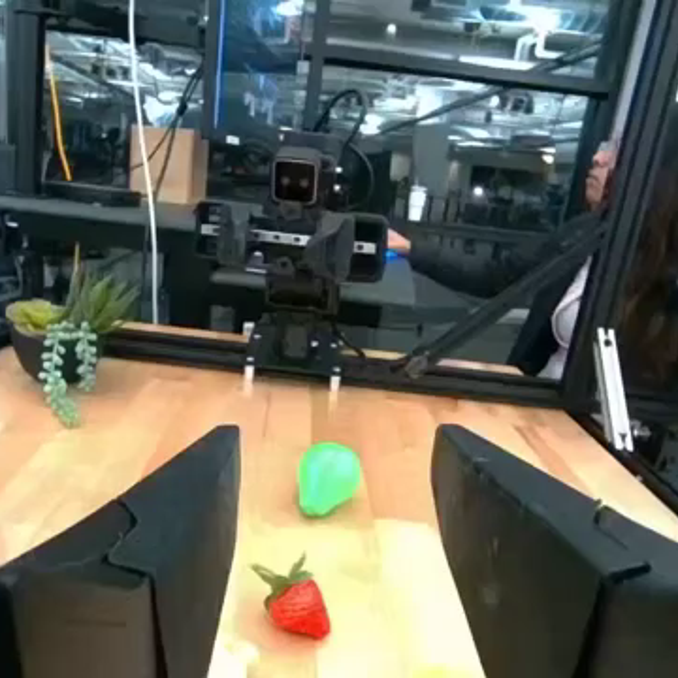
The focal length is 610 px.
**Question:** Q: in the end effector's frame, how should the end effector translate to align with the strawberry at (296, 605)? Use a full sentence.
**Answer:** The horizontal and vertical correction to target the strawberry at (296, 605) is 0.3 centimeters to the left and 19.7 centimeters down.

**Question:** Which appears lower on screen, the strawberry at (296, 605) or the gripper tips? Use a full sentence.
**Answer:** In the photo, the strawberry at (296, 605) appears lower than the gripper tips.

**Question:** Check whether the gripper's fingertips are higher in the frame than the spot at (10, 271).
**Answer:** No.

